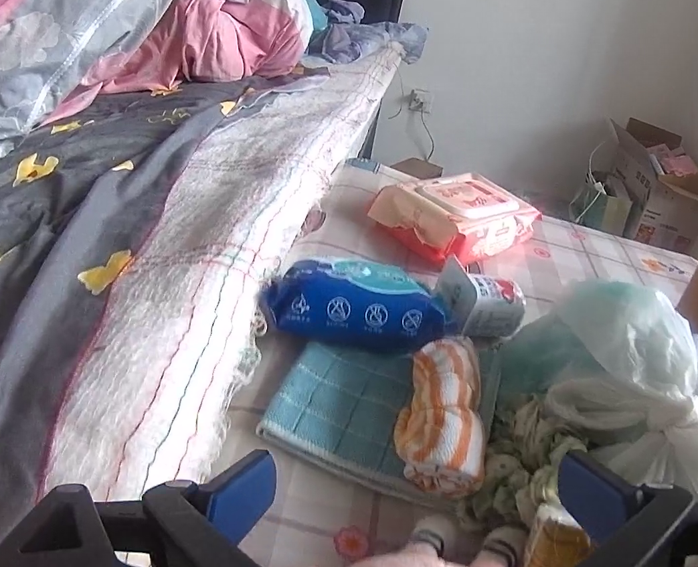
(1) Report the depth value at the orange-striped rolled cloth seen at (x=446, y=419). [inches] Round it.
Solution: It's 11 in away.
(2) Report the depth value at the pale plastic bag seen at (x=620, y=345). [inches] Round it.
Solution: It's 11 in away.
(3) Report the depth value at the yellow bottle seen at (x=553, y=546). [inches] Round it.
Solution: It's 8 in away.
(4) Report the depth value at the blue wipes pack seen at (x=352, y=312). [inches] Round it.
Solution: It's 14 in away.
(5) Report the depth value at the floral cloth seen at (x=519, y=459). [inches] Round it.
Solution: It's 11 in away.
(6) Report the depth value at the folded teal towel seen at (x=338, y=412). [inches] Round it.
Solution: It's 12 in away.
